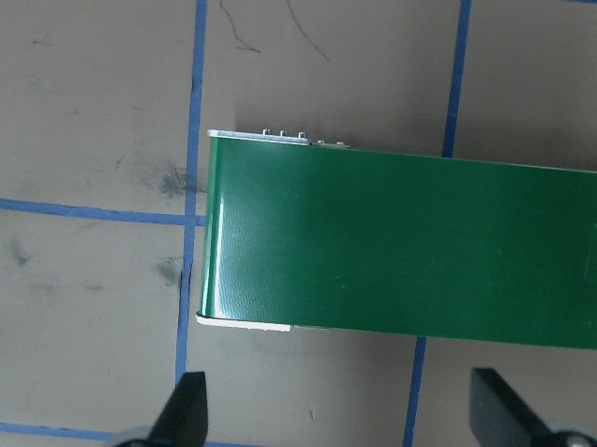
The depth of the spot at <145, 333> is 438 mm.
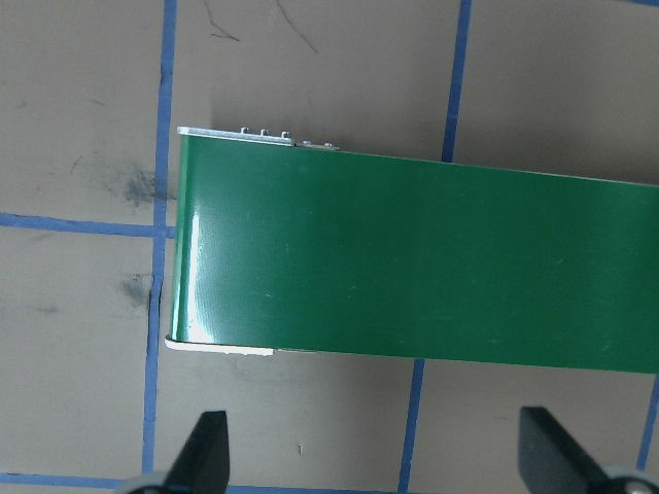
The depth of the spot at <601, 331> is 377 mm.
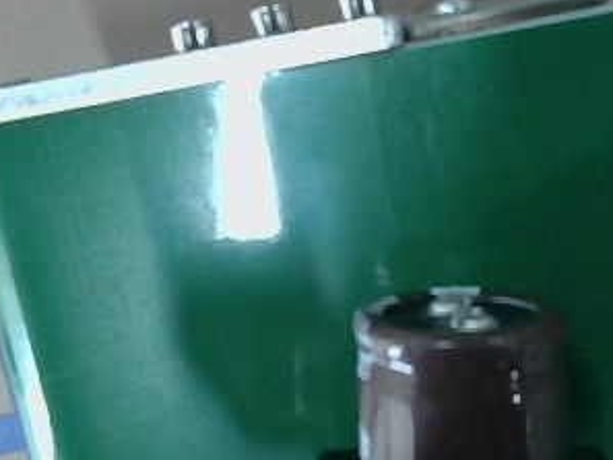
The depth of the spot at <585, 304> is 159 mm.
